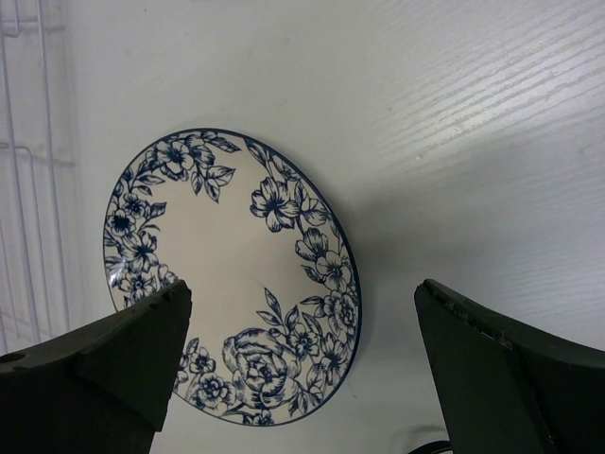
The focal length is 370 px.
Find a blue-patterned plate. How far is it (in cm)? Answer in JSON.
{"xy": [211, 210], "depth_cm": 26.2}
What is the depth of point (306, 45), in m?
0.216
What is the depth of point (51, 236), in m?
0.358
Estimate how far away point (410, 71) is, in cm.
19.6
